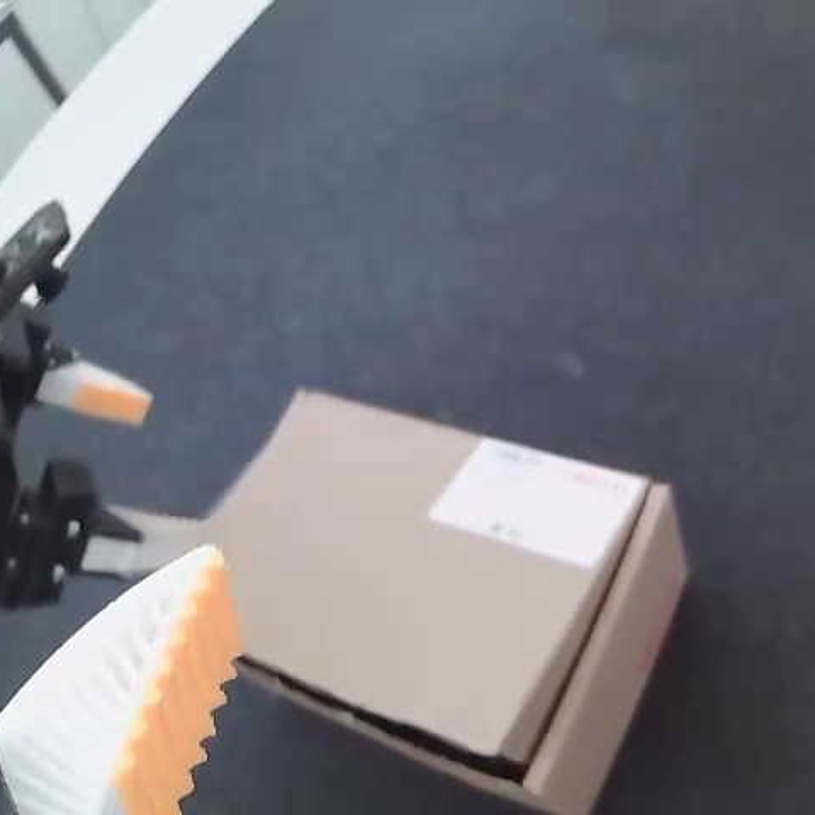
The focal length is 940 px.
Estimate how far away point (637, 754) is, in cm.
38.3
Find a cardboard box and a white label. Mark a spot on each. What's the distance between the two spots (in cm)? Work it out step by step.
Cardboard box: pixel (457, 593), depth ≈ 34.0 cm
White label: pixel (559, 508), depth ≈ 35.1 cm
Difference in the image plane ≈ 4.8 cm
Depth difference = 35.1 - 34.0 = 1.1 cm
Total distance = √(difference in the image plane² + depth difference²) = √(4.8² + 1.1²) = 4.9 cm
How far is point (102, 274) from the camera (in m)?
0.670
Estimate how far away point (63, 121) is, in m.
0.875
